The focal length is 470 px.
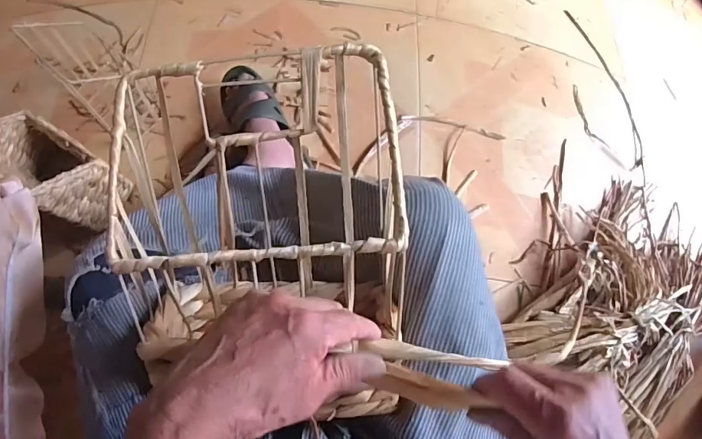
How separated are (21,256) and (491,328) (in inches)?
21.59

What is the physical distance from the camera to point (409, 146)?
954 mm

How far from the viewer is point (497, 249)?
3.013 ft

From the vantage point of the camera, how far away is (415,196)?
0.461 metres

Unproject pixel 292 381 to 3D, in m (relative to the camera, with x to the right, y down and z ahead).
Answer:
(-0.033, 0.095, 0.263)

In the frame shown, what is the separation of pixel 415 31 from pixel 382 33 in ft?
0.261

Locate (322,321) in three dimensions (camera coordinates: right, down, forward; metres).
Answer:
(-0.017, 0.062, 0.284)

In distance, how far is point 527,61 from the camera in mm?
1042

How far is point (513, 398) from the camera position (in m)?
0.265

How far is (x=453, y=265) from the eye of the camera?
43.0cm

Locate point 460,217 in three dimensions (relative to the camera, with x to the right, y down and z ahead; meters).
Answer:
(0.107, -0.004, 0.452)

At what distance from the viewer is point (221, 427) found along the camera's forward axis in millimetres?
241

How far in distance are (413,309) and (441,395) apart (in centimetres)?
12.8

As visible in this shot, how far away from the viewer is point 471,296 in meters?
0.423

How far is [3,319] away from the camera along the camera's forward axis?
43.9 centimetres
